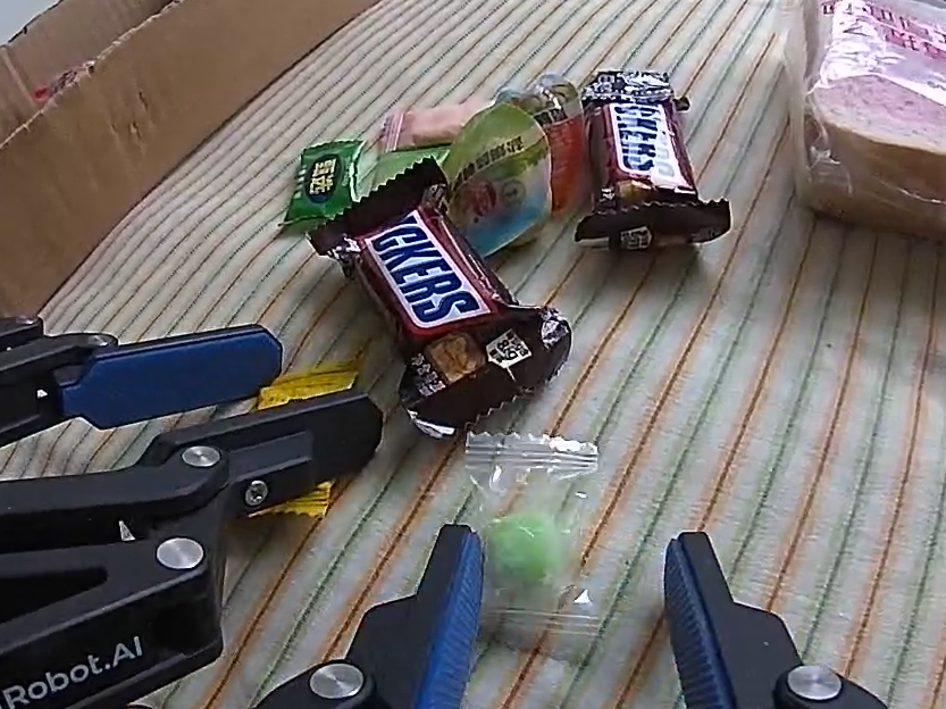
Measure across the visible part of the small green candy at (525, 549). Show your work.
Physical size ≈ 1.5 cm
Opposite edges: (525, 511), (525, 584)
Size in pixels = 584 - 511 = 73 px
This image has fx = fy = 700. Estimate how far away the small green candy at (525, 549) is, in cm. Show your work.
Depth = focal length · physical size / size in pixels = 700 · 1.5 / 73 = 14.4 cm
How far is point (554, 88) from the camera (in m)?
0.204
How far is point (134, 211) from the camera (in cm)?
22.8
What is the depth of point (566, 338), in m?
0.161
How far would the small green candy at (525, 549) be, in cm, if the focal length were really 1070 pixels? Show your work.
Depth = focal length · physical size / size in pixels = 1070 · 1.5 / 73 = 22.0 cm
